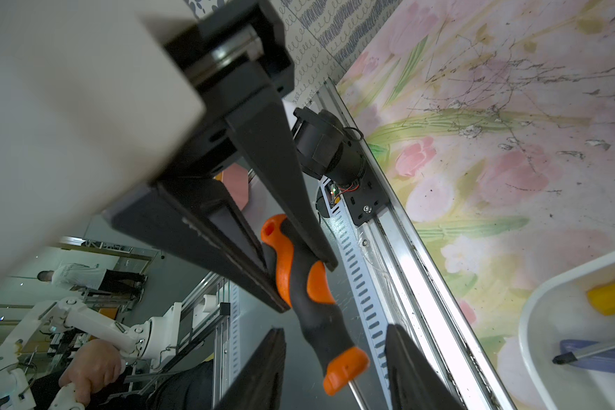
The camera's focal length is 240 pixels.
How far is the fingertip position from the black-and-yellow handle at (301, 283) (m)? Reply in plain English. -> Roughly 0.025 m.
